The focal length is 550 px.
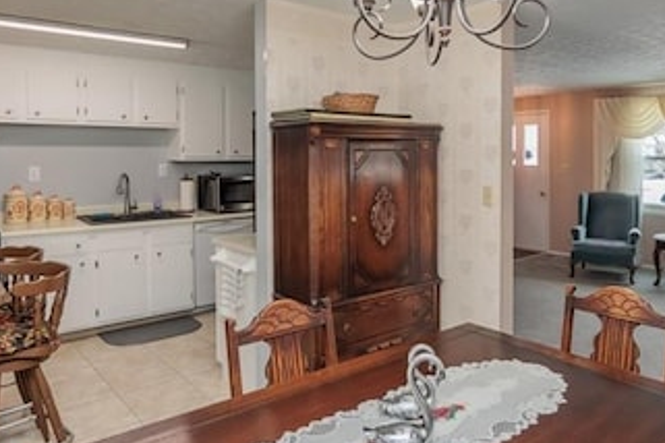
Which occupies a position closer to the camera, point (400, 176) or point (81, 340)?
point (400, 176)

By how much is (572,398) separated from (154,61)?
4419 millimetres

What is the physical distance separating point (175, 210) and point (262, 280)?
97.2 inches

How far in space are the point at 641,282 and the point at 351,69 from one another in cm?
475

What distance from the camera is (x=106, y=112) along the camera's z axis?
15.5 feet

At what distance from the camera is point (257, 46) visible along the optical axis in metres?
3.21

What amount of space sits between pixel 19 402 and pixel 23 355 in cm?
116

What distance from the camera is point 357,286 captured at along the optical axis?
118 inches

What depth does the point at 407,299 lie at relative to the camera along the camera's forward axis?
322cm

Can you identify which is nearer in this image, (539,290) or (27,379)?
(27,379)

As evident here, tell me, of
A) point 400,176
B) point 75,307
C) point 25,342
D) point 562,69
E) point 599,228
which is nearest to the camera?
point 25,342

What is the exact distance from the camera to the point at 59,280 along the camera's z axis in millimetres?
2533

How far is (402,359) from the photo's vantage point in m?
1.95

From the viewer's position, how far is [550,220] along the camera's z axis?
7.80 metres

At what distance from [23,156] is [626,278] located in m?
6.46

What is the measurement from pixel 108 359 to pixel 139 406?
88 cm

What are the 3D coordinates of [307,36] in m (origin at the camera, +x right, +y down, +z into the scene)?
(-0.15, -1.15, 3.30)

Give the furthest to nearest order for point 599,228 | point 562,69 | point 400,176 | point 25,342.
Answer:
point 599,228 → point 562,69 → point 400,176 → point 25,342

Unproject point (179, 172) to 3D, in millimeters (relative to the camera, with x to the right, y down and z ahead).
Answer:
(-1531, -509, 5513)

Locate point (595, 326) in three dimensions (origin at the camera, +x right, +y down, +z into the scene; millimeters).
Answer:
(2294, 890, 4835)

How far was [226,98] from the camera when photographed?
5360mm

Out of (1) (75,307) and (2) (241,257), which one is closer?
(2) (241,257)

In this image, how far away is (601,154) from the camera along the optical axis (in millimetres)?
7074
